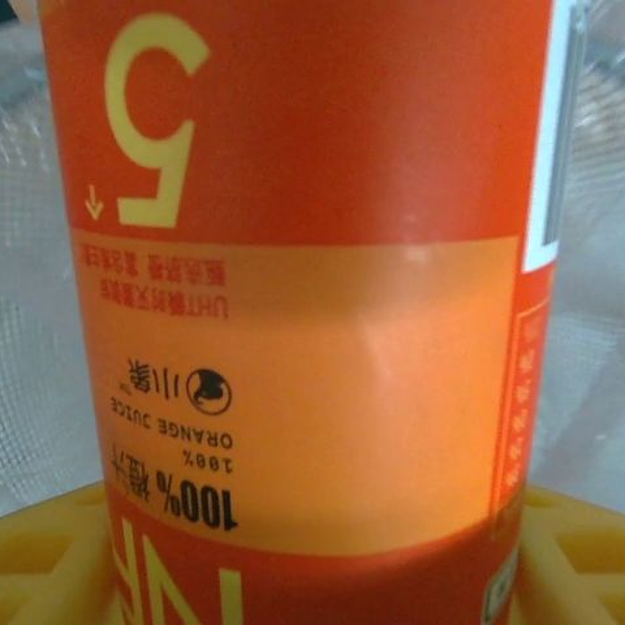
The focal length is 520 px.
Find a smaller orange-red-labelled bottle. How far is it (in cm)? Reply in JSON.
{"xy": [313, 185], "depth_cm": 4.3}
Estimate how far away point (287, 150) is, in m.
0.043
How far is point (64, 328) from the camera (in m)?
0.173
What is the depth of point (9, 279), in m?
0.152
